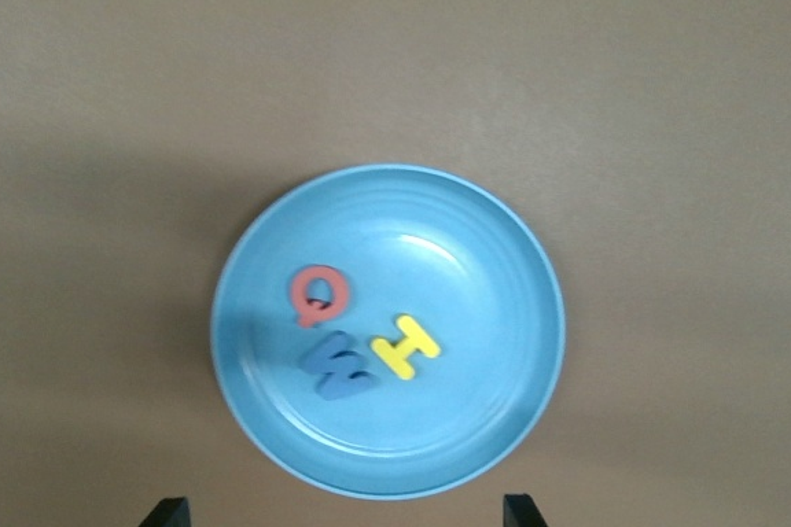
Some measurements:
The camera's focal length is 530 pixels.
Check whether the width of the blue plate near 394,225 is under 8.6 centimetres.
no
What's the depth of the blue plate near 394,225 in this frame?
It's 30.1 centimetres away.
